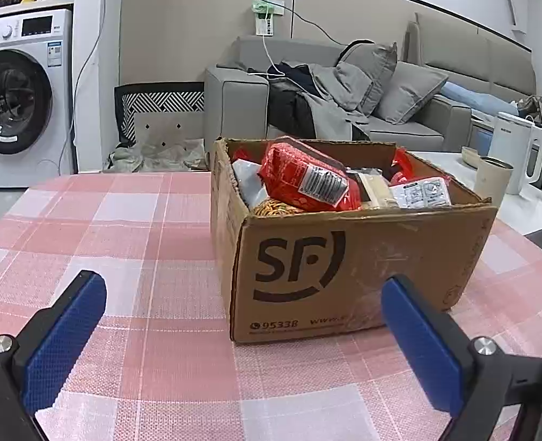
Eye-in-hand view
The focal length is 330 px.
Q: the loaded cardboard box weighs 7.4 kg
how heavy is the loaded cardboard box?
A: 7.4 kg
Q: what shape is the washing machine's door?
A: round
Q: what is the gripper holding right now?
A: nothing, it's open
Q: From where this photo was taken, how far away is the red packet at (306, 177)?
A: Approximately 0.26m
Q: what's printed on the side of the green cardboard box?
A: it's brown, and it says sf
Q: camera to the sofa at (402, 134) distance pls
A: Approximately 1.92m
